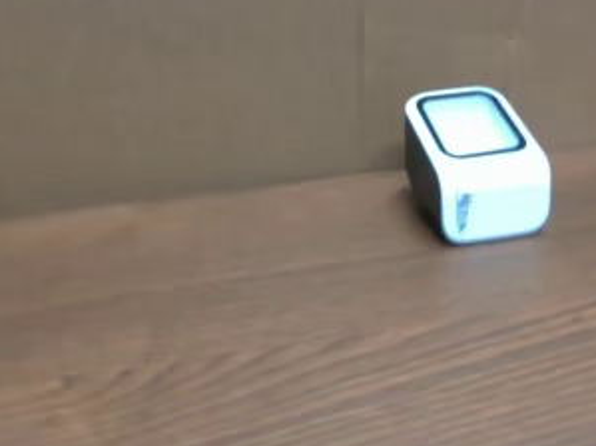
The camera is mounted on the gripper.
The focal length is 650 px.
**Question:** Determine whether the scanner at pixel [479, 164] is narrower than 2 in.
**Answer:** no

